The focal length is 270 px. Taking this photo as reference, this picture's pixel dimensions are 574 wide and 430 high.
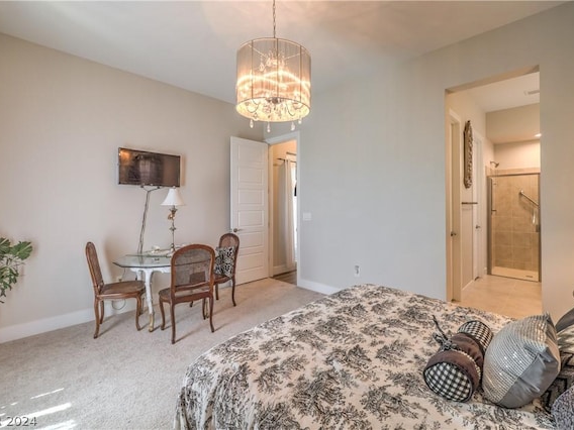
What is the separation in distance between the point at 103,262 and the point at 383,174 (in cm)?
347

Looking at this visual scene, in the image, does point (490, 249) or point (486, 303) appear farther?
point (490, 249)

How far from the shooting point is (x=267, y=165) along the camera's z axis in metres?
4.77

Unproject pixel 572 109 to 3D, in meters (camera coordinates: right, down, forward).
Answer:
(2.28, -0.84, 2.10)

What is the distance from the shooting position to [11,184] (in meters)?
2.74

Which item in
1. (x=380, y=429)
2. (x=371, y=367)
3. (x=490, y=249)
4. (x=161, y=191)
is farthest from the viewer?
(x=490, y=249)

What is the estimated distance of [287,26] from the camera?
247 cm

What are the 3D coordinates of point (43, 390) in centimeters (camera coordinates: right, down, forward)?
(-169, 122, 198)

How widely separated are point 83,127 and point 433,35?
12.4ft

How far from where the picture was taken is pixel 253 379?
1.06m

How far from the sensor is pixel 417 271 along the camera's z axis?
3016 millimetres

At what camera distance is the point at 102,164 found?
3.25 meters

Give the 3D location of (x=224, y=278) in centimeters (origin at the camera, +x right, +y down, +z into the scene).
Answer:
(-74, 75, 331)

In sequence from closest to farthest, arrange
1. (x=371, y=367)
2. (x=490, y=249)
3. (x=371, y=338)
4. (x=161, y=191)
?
(x=371, y=367) < (x=371, y=338) < (x=161, y=191) < (x=490, y=249)

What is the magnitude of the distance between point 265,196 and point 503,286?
4.05 meters

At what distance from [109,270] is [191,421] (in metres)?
2.70

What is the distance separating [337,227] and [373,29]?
2.30 metres

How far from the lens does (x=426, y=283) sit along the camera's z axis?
2.95m

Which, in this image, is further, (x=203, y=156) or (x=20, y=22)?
(x=203, y=156)

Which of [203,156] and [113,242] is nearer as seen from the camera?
[113,242]

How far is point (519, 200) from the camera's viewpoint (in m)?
4.91

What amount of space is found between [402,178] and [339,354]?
244 centimetres

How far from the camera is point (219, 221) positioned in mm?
4333
